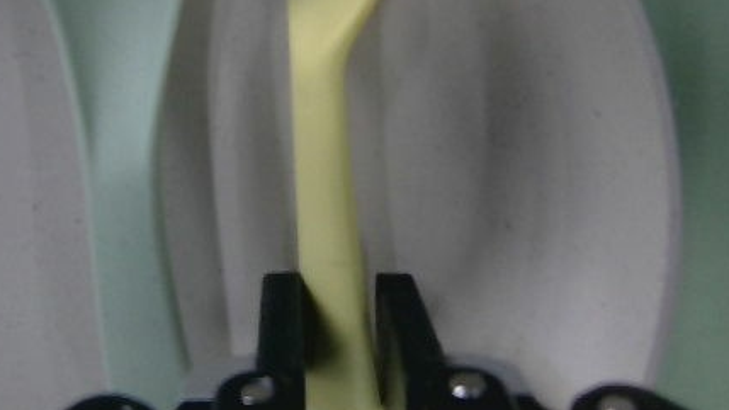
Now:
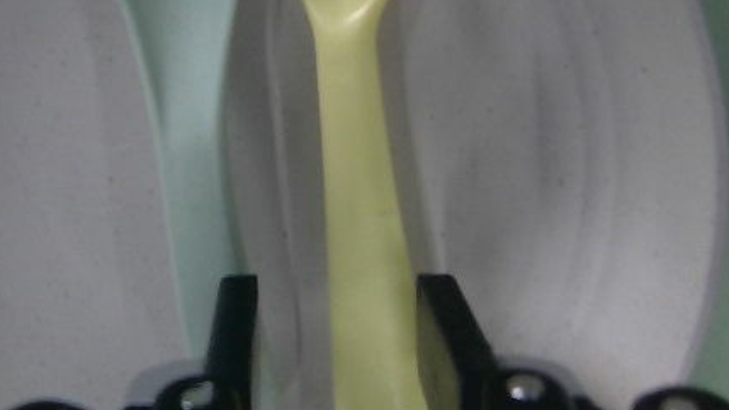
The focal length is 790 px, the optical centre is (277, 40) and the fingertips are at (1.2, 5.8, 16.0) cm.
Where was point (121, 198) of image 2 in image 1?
[46, 227]
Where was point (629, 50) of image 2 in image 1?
[584, 93]
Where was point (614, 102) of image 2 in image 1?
[566, 146]
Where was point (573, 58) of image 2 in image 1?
[526, 98]
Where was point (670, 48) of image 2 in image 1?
[626, 94]
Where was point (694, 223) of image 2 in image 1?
[643, 277]
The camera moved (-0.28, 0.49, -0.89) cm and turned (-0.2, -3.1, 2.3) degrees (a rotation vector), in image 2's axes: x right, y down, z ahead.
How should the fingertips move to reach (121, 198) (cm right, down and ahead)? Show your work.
In image 1: (46, 227)
Lens distortion: small
Without the rotation = (46, 227) rotated by (0.2, 3.1, -2.3) degrees = (99, 230)
Shift in y = 230 - 198 = 32 px
Pixels from centre = 230 - 40 = 190 px
Depth = (focal length · move down - pixels from centre · move ahead) / shift = (790 · 0.49 - 190 · (-0.89)) / 32 = (387.1 - (-169.1)) / 32 = 556.2 / 32 = 17.4 cm
Right of the camera = (x - centre x) · depth / focal length = (121 - 277) · 17.4 / 790 = -3.4 cm
Down from the camera = (y - centre y) · depth / focal length = (198 - 40) · 17.4 / 790 = 3.5 cm
From the fingertips = (right, down, depth) - fingertips = (-3.4, 3.5, 17.4) - (1.2, 5.8, 16.0) = (-4.6, -2.3, 1.4) cm
Between the fingers? no
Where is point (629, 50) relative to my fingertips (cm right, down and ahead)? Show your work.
In image 1: (584, 93)
Lens distortion: small
Without the rotation = (584, 93) rotated by (0.2, 3.1, -2.3) degrees = (636, 78)
Shift in y = 78 - 50 = 28 px
Pixels from centre = 78 - 40 = 38 px
Depth = (focal length · move down - pixels from centre · move ahead) / shift = (790 · 0.49 - 38 · (-0.89)) / 28 = (387.1 - (-33.82)) / 28 = 420.92 / 28 = 15.0 cm
Right of the camera = (x - centre x) · depth / focal length = (629 - 277) · 15.0 / 790 = 6.7 cm
Down from the camera = (y - centre y) · depth / focal length = (50 - 40) · 15.0 / 790 = 0.2 cm
From the fingertips = (right, down, depth) - fingertips = (6.7, 0.2, 15.0) - (1.2, 5.8, 16.0) = (5.5, -5.6, -1.0) cm
Between the fingers? no
